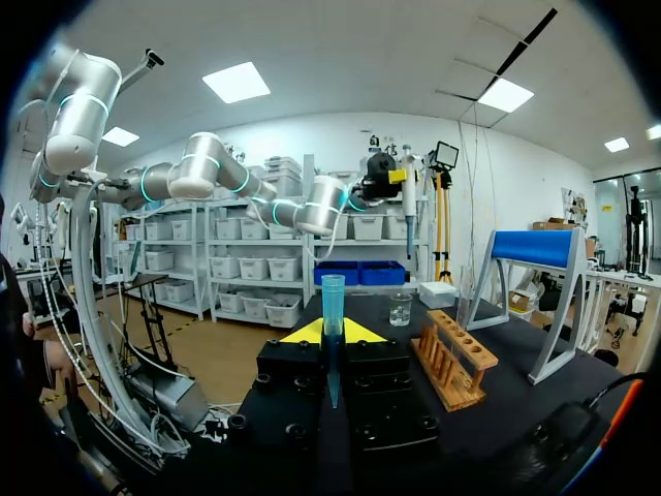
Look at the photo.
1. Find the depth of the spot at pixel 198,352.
1.45 metres
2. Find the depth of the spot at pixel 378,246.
2.53 metres
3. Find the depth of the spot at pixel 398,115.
2.48 metres
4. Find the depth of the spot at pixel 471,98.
1.83 metres
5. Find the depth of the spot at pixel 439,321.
0.38 metres
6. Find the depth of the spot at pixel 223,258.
2.10 metres
